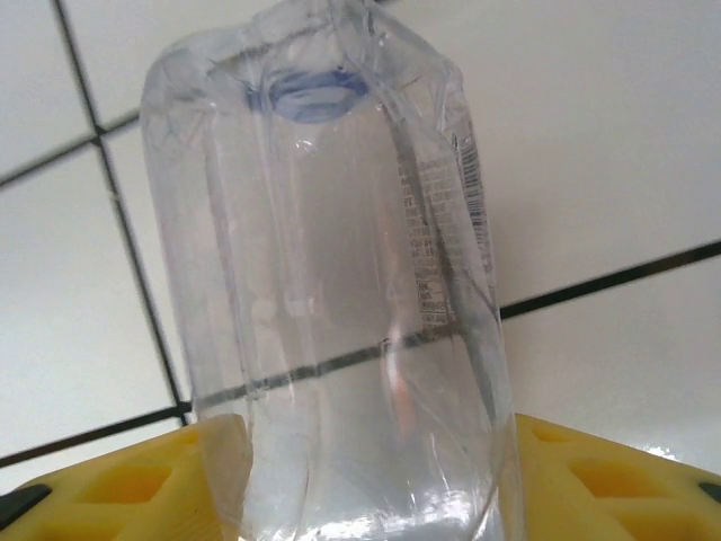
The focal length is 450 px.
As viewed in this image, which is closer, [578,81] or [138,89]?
[578,81]

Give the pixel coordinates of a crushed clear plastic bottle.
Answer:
[328, 283]

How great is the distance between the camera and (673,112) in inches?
4.51

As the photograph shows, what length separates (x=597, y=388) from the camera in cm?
12.0

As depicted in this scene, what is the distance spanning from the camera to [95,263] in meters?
0.157

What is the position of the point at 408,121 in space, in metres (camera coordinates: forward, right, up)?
(0.125, 0.014, 0.043)

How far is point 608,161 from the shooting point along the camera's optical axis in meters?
0.118

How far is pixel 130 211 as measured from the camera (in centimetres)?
15.3

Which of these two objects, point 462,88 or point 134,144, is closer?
point 462,88

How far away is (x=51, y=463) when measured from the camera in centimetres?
16.4

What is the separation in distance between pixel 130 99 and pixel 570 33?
0.140 m

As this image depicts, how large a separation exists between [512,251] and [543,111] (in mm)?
40

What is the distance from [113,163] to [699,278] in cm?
18.3

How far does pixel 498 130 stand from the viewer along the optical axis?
0.409 feet

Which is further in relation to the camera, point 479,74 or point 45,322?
point 45,322

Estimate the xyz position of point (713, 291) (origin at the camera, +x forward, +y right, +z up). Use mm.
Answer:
(114, 91, -4)

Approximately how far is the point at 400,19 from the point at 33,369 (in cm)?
17.7

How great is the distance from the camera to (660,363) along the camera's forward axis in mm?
117
